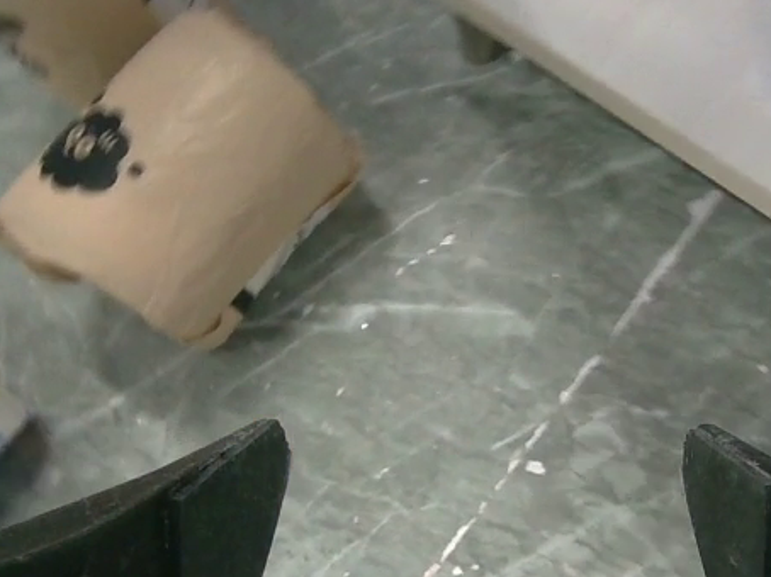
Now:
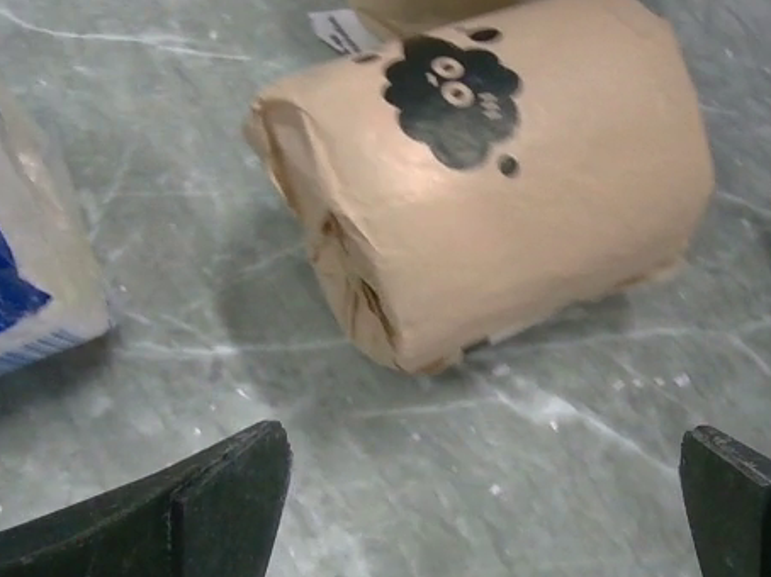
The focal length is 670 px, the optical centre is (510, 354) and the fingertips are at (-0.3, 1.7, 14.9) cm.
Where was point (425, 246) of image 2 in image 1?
[109, 248]
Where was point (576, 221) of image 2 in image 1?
[211, 175]
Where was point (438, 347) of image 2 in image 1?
[185, 306]
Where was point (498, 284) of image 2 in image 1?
[184, 243]
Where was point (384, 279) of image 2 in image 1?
[101, 281]
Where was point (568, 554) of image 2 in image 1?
[413, 408]
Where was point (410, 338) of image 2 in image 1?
[153, 309]
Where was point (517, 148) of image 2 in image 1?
[136, 155]
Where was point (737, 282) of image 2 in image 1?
[463, 144]
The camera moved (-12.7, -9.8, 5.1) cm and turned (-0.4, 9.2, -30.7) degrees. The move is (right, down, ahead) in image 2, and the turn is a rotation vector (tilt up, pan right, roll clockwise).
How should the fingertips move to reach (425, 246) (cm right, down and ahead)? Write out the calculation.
Match in image 1: (109, 248)
Lens distortion: small
Without the rotation = (109, 248) rotated by (0.4, -9.2, 30.7) degrees = (81, -9)
Shift in x = 81 - 425 = -344 px
Pixels from centre = 81 - 510 = -429 px
Depth = (focal length * move right - pixels from centre * move ahead) / shift = (670 * (-12.7) - (-429) * 5.1) / (-344) = (-8509 - (-2187.9)) / (-344) = -6321.1 / (-344) = 18.4 cm
Right of the camera = (x - centre x) * depth / focal length = (425 - 510) * 18.4 / 670 = -2.3 cm
Down from the camera = (y - centre y) * depth / focal length = (246 - 354) * 18.4 / 670 = -3.0 cm
From the fingertips = (right, down, depth) - fingertips = (-2.3, -3.0, 18.4) - (-0.3, 1.7, 14.9) = (-2.0, -4.7, 3.5) cm
Between the fingers? no
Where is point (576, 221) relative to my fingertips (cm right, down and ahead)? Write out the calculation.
Match in image 1: (211, 175)
Lens distortion: small
Without the rotation = (211, 175) rotated by (0.4, -9.2, 30.7) degrees = (226, -11)
Shift in x = 226 - 576 = -350 px
Pixels from centre = 226 - 510 = -284 px
Depth = (focal length * move right - pixels from centre * move ahead) / shift = (670 * (-12.7) - (-284) * 5.1) / (-350) = (-8509 - (-1448.4)) / (-350) = -7060.6 / (-350) = 20.2 cm
Right of the camera = (x - centre x) * depth / focal length = (576 - 510) * 20.2 / 670 = 2.0 cm
Down from the camera = (y - centre y) * depth / focal length = (221 - 354) * 20.2 / 670 = -4.0 cm
From the fingertips = (right, down, depth) - fingertips = (2.0, -4.0, 20.2) - (-0.3, 1.7, 14.9) = (2.3, -5.7, 5.3) cm
Between the fingers? no
